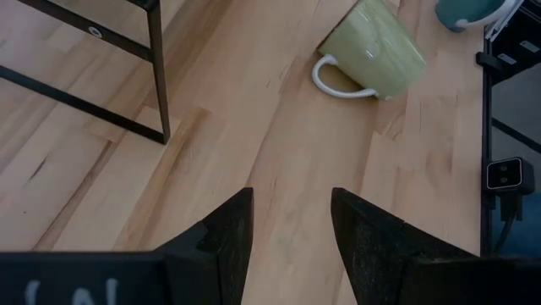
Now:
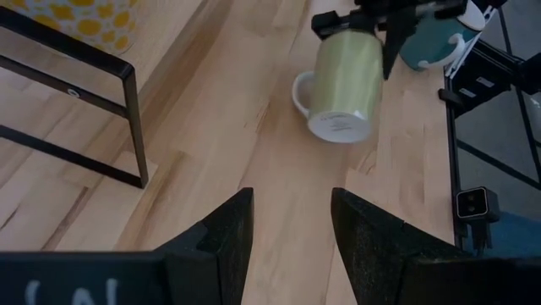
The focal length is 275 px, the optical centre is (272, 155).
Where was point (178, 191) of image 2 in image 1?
[200, 149]
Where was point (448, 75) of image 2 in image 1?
[488, 38]
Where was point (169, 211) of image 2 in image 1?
[191, 168]
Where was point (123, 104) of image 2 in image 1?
[148, 45]
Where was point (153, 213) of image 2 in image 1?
[176, 169]
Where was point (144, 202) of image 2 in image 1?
[167, 158]
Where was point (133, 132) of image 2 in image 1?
[157, 79]
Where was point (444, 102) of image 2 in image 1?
[481, 67]
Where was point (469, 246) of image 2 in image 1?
[496, 218]
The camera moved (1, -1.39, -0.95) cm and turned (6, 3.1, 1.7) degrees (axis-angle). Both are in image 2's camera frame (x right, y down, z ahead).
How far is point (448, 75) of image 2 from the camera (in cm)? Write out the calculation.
Same point in image 1: (488, 38)
Lens distortion: small
Corrected for the turn = (488, 38) rotated by (-6, -3.1, -1.7) degrees = (455, 69)
Shift in x = 455 - 448 = 7 px, too small to triangulate
Depth by eye ≈ 60.2 cm
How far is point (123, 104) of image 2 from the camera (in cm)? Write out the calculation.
Same point in image 1: (148, 45)
Lens distortion: small
Corrected for the turn = (148, 45) rotated by (-6, -3.1, -1.7) degrees = (132, 79)
Shift in y = 79 - 104 = -25 px
Pixels from centre = 79 - 155 = -76 px
Depth = (focal length * move down - pixels from centre * move ahead) / shift = (275 * (-1.39) - (-76) * (-0.95)) / (-25) = (-382.25 - 72.2) / (-25) = -454.45 / (-25) = 18.2 cm
